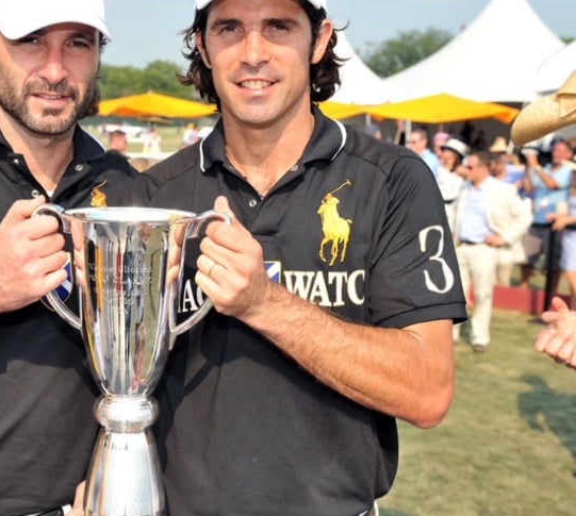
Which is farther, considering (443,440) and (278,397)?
(443,440)

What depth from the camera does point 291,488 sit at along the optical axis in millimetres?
1905

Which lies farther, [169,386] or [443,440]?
[443,440]

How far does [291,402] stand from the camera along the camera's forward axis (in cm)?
191

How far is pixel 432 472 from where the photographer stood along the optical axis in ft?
16.2

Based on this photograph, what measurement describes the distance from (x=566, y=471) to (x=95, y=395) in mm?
3775

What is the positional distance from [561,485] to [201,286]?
3873mm

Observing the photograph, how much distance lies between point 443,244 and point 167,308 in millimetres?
697

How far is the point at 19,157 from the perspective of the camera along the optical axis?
7.04 feet

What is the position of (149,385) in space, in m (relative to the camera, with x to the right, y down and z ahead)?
(-0.32, 0.29, 1.81)

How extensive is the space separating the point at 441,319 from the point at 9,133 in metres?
1.31

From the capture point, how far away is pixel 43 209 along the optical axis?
1.73 m

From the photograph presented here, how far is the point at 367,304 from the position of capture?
1953 millimetres

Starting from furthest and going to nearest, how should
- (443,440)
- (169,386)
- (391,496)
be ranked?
(443,440) → (391,496) → (169,386)

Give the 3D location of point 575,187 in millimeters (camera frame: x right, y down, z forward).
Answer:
(3319, -811, 8956)

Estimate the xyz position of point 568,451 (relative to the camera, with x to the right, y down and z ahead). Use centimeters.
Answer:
(191, 132, 531)

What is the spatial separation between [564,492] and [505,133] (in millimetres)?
23566

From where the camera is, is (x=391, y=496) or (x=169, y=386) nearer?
(x=169, y=386)

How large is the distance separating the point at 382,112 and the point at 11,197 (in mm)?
16151

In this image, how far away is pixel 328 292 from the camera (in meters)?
1.92

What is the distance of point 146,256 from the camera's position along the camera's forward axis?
5.47 feet

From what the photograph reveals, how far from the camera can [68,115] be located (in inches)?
85.7

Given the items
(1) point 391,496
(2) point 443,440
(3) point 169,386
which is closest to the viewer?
(3) point 169,386
